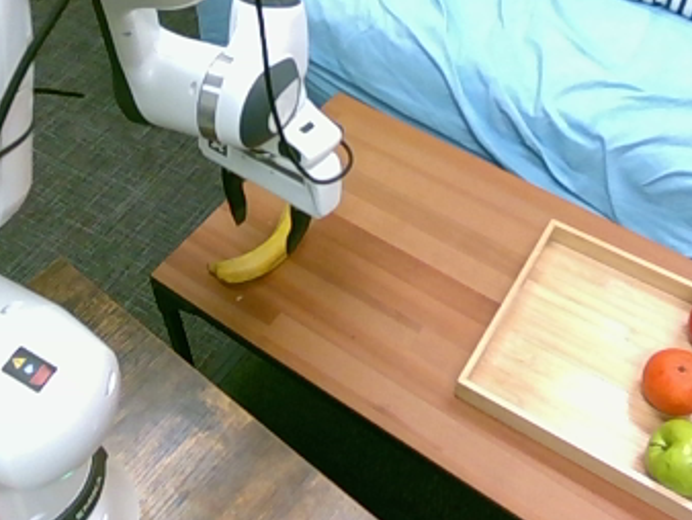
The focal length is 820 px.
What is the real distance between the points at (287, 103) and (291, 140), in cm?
8.1
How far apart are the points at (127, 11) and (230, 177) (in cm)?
38.2
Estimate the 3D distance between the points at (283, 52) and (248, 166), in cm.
20.5
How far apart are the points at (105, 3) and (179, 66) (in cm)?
11.9
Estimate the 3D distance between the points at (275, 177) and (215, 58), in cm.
21.1
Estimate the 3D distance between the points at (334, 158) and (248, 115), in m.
0.177
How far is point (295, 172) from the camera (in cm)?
96.3
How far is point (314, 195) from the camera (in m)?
0.957
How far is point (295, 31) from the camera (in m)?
0.866
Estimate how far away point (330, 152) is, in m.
0.952
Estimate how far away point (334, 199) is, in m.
0.972
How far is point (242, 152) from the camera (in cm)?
100.3
